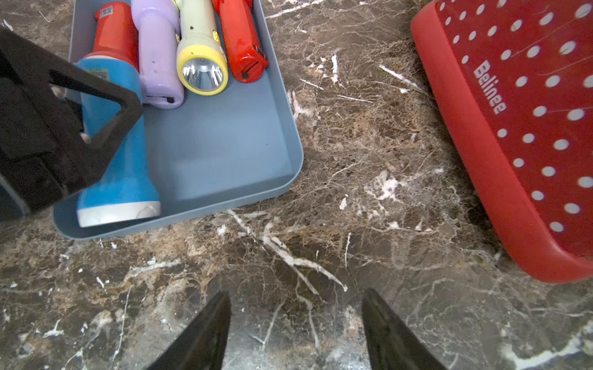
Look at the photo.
Relative to the jaws and in their own frame, the dark red flashlight seen at (248, 58) is 1.9 inches left, 3.9 inches up and 6.7 inches forward.
The gap from the gripper tips to the lilac plastic flashlight seen at (155, 14) is around 11.0 inches.
